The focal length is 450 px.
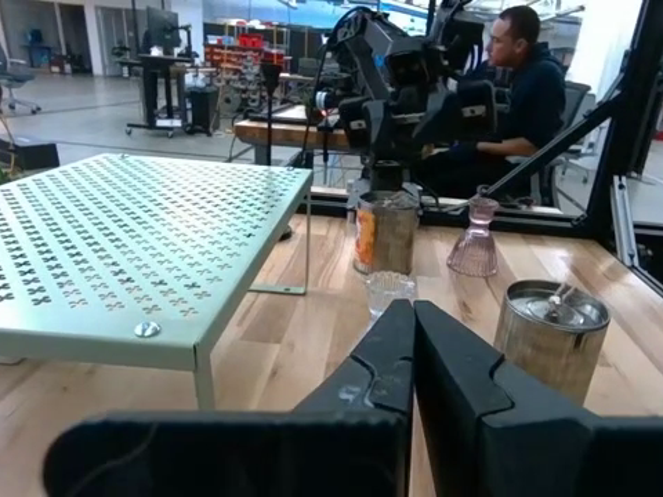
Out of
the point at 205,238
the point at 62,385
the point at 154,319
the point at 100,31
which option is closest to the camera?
the point at 154,319

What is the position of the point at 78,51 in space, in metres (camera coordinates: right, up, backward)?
(-2.665, 2.084, -5.002)

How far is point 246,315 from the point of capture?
49.8 centimetres

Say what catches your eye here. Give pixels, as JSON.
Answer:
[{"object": "person", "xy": [517, 83]}]

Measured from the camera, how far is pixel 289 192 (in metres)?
0.376

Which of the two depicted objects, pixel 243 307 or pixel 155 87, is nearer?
pixel 243 307

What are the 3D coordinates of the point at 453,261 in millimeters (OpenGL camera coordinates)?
(191, -20, -681)

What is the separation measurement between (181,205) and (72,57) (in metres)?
5.727

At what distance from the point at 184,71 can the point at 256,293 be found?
4086mm

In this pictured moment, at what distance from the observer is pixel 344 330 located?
47.7 centimetres

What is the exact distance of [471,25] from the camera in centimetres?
52.8

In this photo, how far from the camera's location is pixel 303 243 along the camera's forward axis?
2.318 feet

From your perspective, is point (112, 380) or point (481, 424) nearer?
point (481, 424)

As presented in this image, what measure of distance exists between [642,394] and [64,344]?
45.9cm

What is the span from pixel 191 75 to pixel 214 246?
14.019 feet

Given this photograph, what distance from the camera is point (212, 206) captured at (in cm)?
33.5

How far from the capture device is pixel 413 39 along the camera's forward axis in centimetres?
51.1

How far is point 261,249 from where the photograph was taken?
0.896 ft
